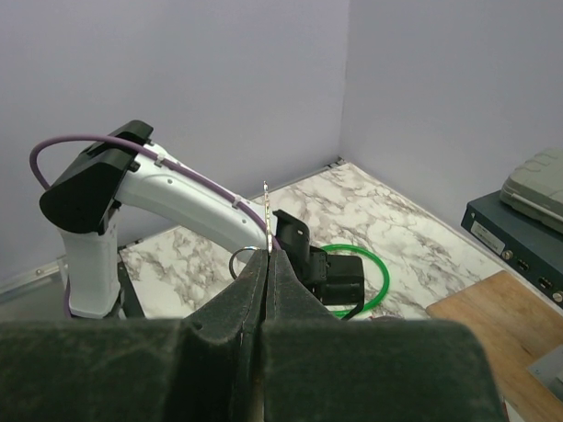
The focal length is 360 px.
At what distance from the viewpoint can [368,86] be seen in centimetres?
95.9

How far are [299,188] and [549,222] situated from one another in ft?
2.182

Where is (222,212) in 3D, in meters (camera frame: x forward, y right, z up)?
(0.404, -0.066, -0.002)

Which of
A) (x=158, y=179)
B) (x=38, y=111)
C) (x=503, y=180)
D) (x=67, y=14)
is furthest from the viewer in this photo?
(x=503, y=180)

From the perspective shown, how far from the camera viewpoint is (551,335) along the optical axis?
2.129 feet

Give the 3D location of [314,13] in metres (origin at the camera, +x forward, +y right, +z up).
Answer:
(0.851, 0.078, 0.471)

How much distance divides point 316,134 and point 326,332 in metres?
1.075

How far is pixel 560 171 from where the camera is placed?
44.3 centimetres

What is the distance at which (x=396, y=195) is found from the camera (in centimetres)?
99.6

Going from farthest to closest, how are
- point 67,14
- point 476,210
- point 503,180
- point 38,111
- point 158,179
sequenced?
point 503,180, point 38,111, point 67,14, point 476,210, point 158,179

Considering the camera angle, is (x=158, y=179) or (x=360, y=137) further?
(x=360, y=137)

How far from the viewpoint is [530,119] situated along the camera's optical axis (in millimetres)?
650

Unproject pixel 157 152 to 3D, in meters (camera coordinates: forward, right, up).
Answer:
(0.396, -0.135, 0.064)

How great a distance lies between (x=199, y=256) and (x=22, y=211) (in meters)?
0.364

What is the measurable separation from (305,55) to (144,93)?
40.8cm

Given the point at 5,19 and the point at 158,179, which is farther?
the point at 5,19

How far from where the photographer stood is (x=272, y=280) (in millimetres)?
105

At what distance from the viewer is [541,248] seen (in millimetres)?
408

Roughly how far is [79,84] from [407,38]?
27.12 inches

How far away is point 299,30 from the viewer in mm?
854

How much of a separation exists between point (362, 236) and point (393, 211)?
13.5 cm

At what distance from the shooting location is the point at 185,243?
0.864 meters

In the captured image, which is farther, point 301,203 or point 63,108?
point 301,203
